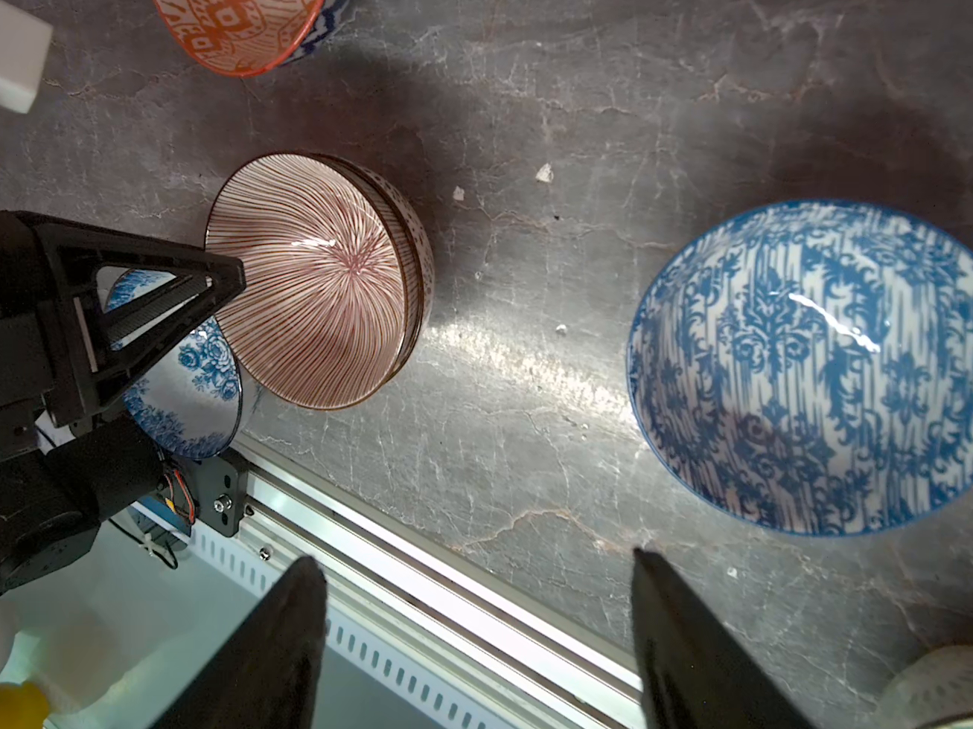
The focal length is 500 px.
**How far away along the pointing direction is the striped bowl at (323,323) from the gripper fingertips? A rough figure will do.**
7 in

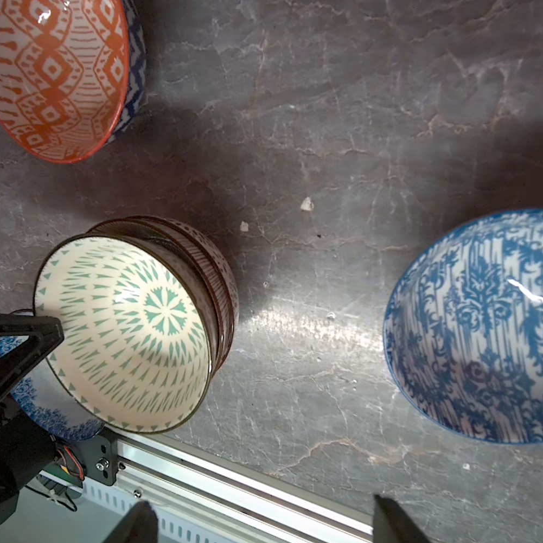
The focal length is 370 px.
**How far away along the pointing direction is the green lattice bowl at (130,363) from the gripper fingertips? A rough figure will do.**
6 in

